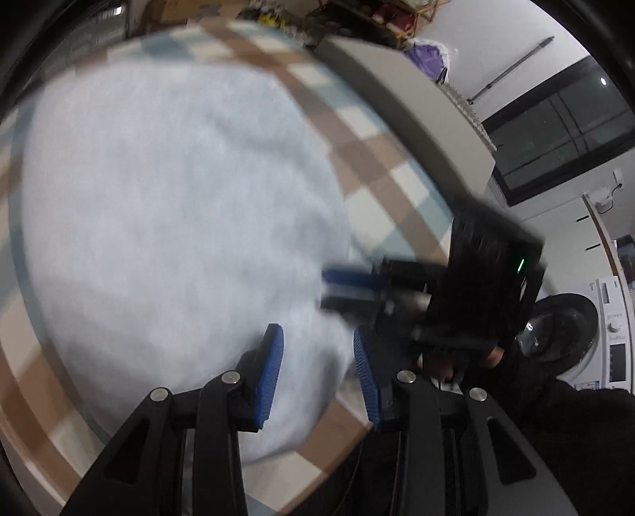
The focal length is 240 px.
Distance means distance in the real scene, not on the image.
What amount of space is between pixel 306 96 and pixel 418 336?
335 millimetres

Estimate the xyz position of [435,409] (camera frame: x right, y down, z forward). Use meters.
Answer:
(0.037, 0.043, 0.063)

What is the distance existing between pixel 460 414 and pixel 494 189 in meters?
2.294

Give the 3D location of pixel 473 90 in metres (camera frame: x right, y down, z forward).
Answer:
(0.860, -1.009, 0.875)

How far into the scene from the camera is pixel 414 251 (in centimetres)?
28.2

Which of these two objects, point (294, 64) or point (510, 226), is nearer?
point (510, 226)

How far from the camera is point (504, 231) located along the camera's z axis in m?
0.106

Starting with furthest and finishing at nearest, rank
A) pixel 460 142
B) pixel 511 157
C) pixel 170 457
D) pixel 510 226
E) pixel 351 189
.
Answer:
pixel 511 157, pixel 460 142, pixel 351 189, pixel 510 226, pixel 170 457

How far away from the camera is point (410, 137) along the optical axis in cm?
33.5

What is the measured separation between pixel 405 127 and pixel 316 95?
14.9 centimetres

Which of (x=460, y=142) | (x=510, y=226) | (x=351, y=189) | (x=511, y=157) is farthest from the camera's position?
(x=511, y=157)

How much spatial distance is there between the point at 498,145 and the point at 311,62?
187.9 cm

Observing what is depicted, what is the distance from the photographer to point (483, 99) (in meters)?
0.876

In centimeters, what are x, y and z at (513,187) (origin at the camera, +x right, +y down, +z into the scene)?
(164.8, -71.9, 150.4)

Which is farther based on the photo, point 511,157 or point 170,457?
point 511,157

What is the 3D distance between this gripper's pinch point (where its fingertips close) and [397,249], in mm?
177

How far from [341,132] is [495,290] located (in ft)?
0.890

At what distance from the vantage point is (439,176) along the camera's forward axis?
13.43 inches

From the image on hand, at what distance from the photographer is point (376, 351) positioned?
9.8cm

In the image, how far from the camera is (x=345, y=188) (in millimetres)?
265

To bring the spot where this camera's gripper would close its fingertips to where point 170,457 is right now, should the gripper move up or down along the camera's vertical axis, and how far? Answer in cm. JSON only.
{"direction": "down", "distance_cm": 1.9}

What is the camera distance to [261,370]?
0.086 metres

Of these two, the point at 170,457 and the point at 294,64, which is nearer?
the point at 170,457

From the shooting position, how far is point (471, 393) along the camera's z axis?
2.70 inches

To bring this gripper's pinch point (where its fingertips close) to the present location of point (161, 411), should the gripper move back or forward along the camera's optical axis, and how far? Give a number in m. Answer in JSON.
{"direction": "back", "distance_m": 0.072}

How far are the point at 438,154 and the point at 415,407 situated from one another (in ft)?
1.240

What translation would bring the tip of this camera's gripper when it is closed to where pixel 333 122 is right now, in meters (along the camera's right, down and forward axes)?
(0.021, -0.240, 0.161)
